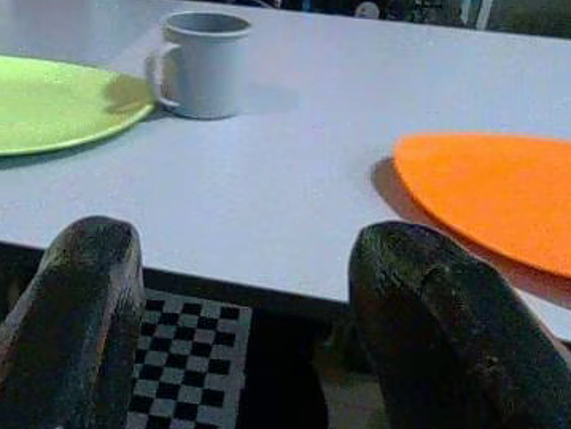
Of the surface at 240,73 and the surface at 349,13, the one nearer the lens is the surface at 240,73.
Measured point to point, the surface at 131,255 and the surface at 533,253 are 34.7 cm apart.
The surface at 234,135 sits 51.3 cm from the camera.
From the lens, the surface at 191,374 is about 89.1 cm away.
